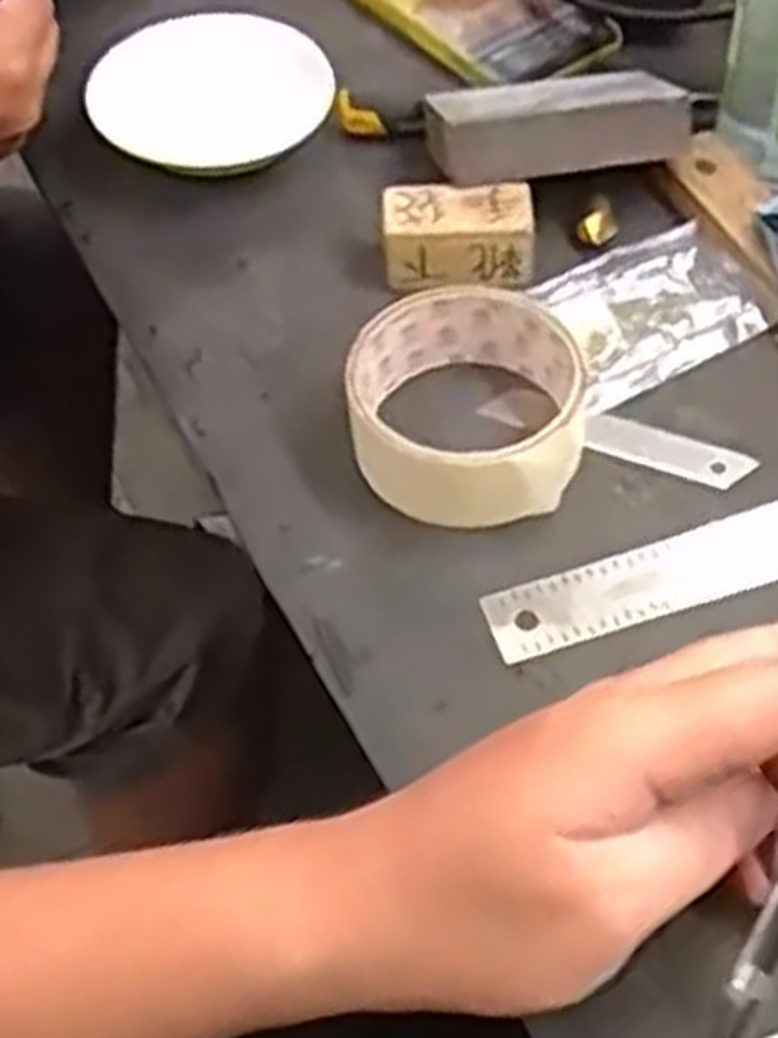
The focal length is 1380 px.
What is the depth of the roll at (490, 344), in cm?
50.5
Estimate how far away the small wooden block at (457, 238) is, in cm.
55.5
